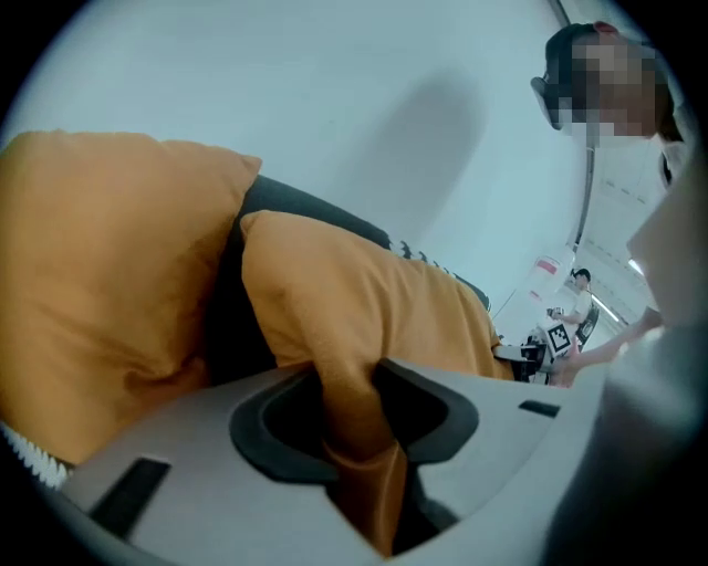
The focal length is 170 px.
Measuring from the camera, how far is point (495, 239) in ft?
1.953

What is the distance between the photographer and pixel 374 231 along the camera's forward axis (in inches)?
12.28

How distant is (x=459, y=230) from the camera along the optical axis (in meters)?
0.547
